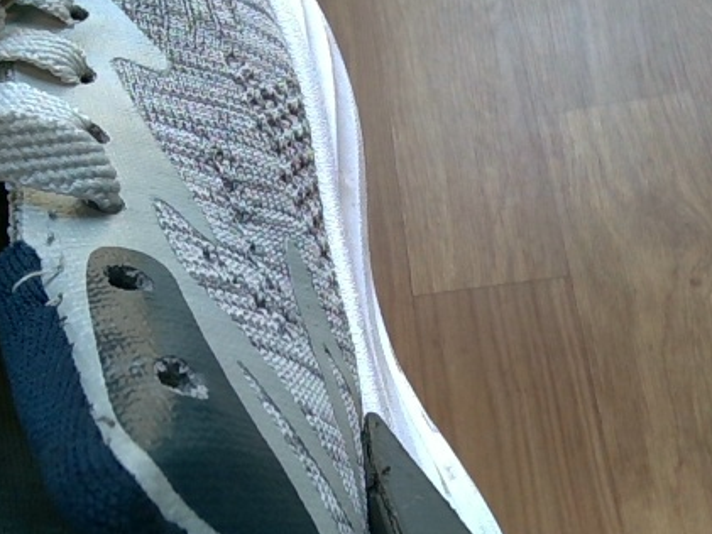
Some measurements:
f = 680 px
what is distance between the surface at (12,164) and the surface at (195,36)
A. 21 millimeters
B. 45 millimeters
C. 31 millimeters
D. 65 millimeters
B. 45 millimeters
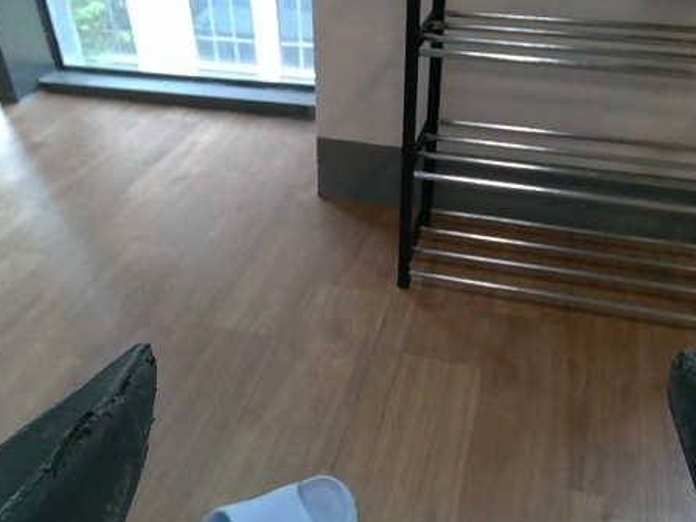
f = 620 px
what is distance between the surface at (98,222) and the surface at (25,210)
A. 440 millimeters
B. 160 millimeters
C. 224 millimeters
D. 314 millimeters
B. 160 millimeters
